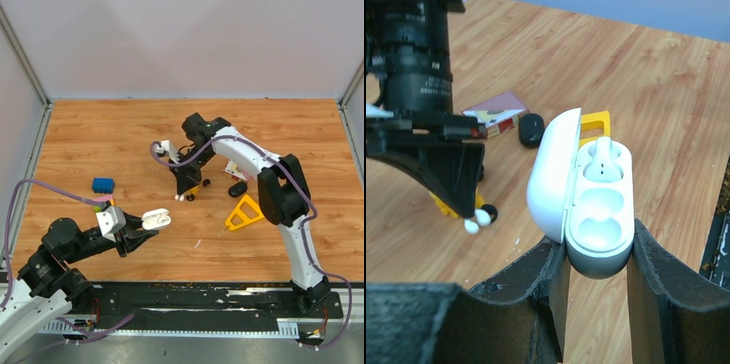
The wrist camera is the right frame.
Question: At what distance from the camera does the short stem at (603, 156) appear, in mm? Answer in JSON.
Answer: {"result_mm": 130}

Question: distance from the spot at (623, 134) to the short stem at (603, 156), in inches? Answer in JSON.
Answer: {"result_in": 15.3}

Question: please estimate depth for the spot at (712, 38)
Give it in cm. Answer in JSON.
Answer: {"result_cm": 69.0}

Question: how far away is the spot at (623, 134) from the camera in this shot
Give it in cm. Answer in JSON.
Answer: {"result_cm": 50.2}

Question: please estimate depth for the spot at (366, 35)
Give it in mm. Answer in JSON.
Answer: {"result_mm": 291}

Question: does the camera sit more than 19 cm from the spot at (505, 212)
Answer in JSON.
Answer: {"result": true}

